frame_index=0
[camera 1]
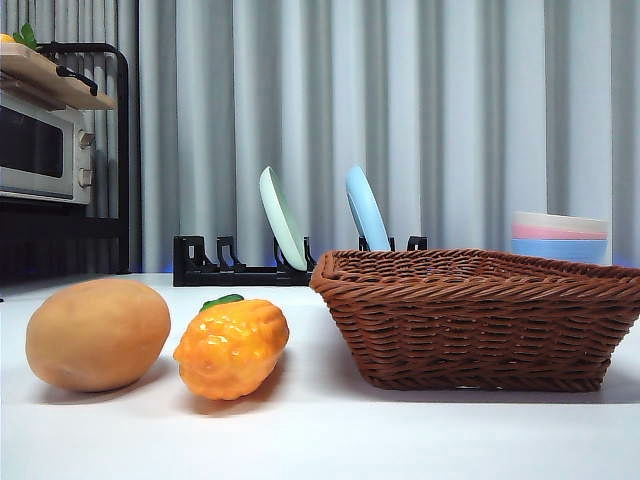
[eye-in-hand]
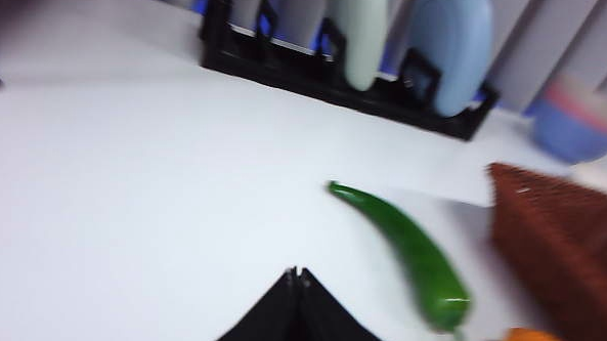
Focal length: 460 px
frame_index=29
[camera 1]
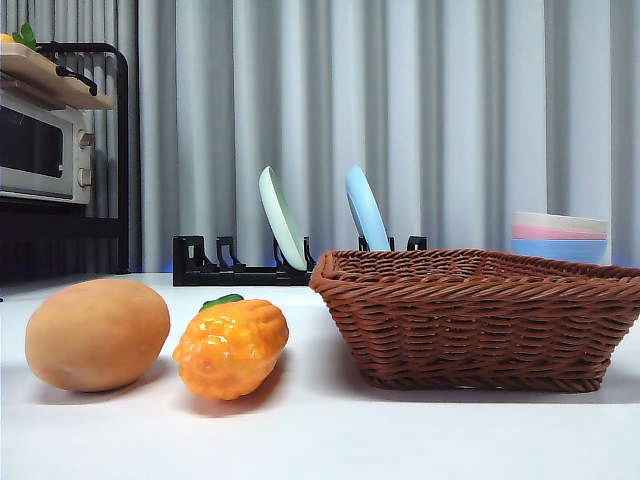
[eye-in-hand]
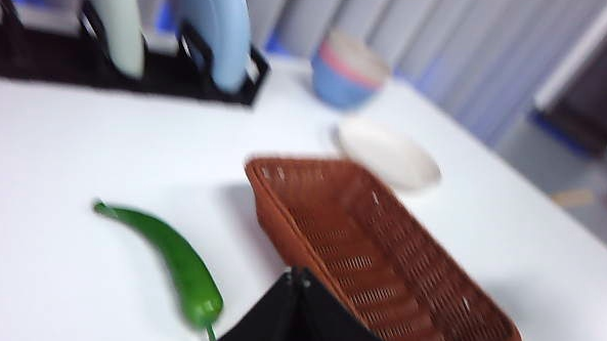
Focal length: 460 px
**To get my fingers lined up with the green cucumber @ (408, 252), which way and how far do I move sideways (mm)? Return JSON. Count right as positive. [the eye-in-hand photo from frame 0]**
{"right_mm": 84}

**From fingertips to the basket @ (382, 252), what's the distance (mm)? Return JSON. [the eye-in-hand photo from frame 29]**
{"answer_mm": 417}

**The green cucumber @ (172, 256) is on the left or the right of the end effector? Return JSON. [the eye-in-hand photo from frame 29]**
{"answer": "left"}

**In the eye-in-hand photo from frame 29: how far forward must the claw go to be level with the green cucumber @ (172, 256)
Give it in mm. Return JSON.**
{"answer_mm": 239}

